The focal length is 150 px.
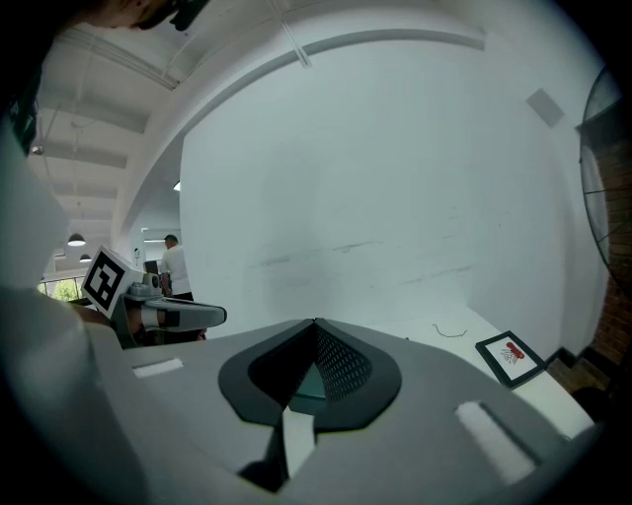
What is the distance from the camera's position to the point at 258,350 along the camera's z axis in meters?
0.062

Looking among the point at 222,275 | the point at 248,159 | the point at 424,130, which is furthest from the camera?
the point at 222,275

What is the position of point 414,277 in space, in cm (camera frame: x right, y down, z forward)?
(31.5, 9.2, 43.0)

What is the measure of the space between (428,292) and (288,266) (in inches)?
19.77

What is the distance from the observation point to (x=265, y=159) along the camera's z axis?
571 mm

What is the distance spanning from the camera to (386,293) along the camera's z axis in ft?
1.503

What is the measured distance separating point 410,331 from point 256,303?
23.94 inches

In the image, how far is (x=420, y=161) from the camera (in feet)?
1.313

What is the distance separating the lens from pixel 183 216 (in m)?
0.794

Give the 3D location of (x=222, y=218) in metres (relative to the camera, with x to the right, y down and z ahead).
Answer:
(-0.469, -0.154, 0.661)

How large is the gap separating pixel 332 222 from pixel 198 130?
1.237 m

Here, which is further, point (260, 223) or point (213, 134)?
point (213, 134)

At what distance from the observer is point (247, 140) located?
600 millimetres

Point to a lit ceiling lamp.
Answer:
(78, 240)

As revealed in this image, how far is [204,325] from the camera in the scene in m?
0.153

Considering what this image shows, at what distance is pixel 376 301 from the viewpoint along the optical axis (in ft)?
1.539

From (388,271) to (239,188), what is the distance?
71.1 centimetres

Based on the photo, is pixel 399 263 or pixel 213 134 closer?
pixel 399 263
